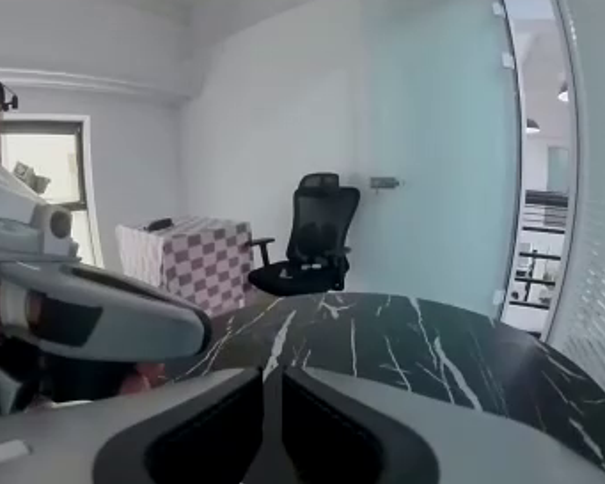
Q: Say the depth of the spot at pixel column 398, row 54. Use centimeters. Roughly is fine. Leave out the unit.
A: 161
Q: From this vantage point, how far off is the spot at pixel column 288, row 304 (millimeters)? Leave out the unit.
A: 704
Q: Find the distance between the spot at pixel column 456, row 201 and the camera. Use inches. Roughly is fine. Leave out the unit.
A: 65
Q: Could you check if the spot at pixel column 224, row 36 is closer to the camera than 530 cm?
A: yes
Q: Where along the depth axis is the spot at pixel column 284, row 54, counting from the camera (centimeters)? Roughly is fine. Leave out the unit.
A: 204
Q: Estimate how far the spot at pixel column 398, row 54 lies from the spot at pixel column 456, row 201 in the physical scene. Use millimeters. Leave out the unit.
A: 1088
